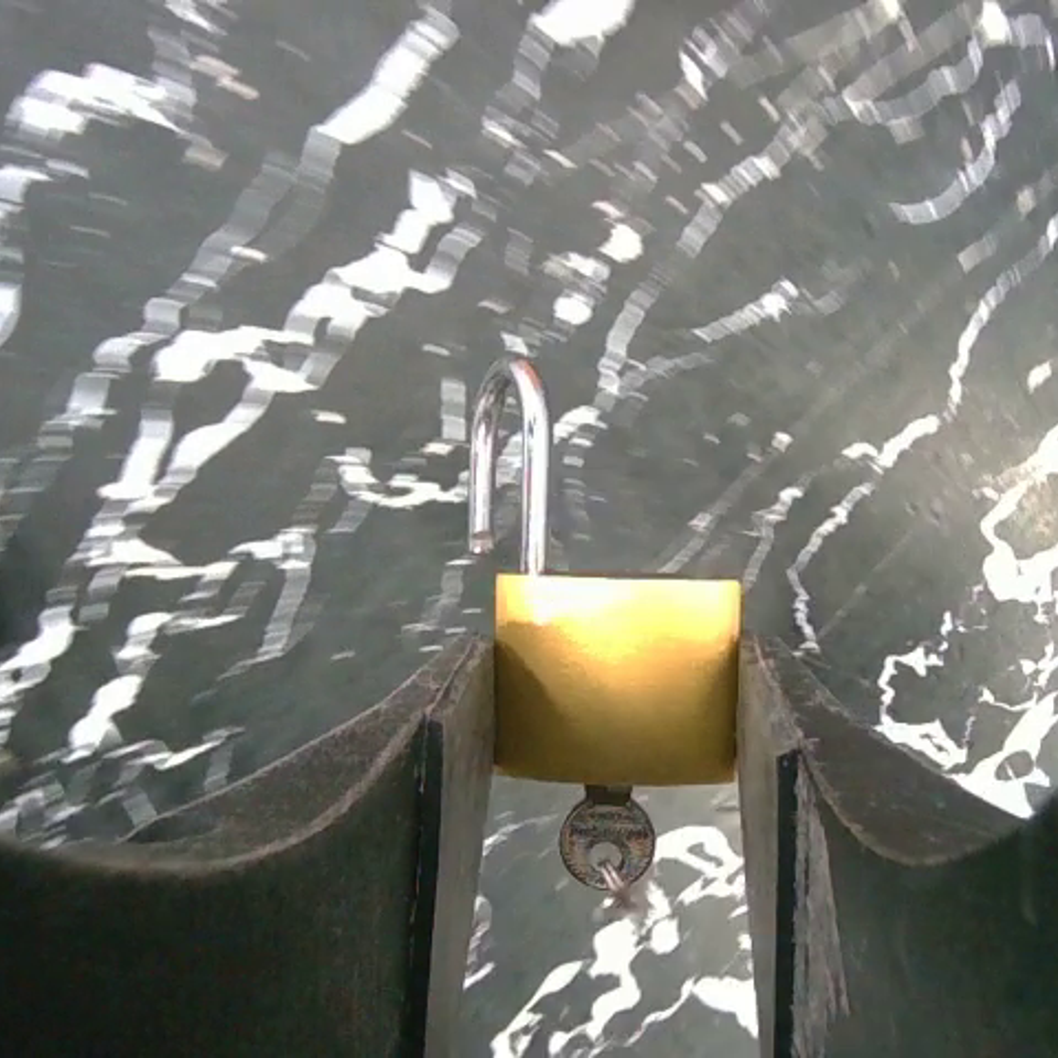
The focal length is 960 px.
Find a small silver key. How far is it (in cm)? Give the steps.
Location: (609, 836)
Opposite edges: (570, 810), (649, 867)
Apparent span = √((649 − 570)² + (867 − 810)²) = 97 px
Actual span ≈ 1.5 cm
Distance = focal length × actual span / apparent span = 960 × 1.5 / 97 = 14.8 cm
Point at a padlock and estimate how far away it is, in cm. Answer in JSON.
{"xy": [616, 644], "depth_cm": 14.1}
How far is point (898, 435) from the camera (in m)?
0.236
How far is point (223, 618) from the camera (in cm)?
29.3
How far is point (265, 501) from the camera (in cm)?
29.0
